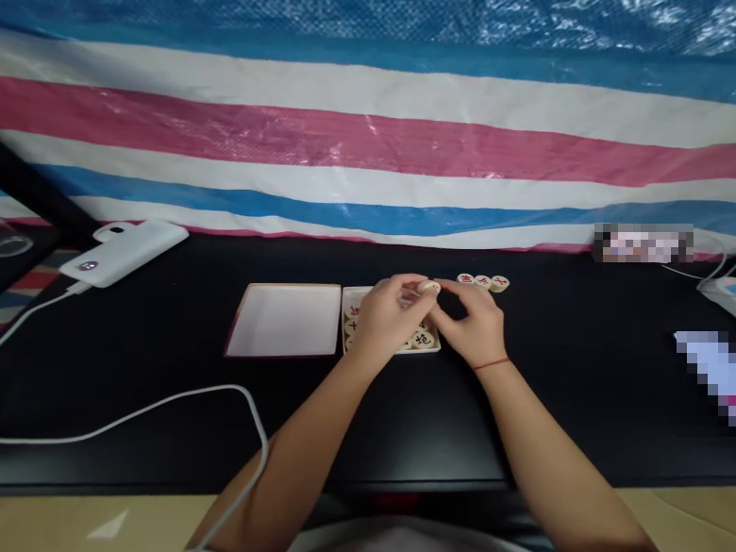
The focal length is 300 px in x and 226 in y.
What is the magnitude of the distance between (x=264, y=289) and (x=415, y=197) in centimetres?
25.9

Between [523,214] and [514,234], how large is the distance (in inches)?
3.28

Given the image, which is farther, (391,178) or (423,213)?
(423,213)

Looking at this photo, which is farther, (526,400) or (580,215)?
(580,215)

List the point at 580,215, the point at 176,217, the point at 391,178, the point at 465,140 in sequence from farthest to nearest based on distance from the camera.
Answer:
the point at 176,217, the point at 580,215, the point at 391,178, the point at 465,140

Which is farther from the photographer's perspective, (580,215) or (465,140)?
(580,215)

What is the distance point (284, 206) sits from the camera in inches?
15.68

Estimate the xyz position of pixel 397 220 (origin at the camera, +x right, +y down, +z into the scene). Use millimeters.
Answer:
(41, -101, 399)

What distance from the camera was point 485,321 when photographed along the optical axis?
0.312 m

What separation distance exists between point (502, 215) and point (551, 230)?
6.21 inches

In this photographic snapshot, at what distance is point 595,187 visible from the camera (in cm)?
35.4

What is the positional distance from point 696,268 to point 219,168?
837mm

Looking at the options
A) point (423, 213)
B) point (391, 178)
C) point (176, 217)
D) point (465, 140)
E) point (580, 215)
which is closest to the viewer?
point (465, 140)

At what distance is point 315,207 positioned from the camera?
39.0 cm

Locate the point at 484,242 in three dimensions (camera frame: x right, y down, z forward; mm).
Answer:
(197, -76, 482)

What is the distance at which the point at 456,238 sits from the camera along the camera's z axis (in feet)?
1.546

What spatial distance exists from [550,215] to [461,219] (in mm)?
142

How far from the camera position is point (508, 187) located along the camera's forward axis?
0.346 metres

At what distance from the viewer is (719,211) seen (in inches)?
16.93

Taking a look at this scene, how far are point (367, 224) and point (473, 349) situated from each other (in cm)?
24.8

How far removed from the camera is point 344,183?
34.8 centimetres

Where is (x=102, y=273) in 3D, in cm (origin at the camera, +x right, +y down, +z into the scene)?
(-34.8, -0.7, 41.6)

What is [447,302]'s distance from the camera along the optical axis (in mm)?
342
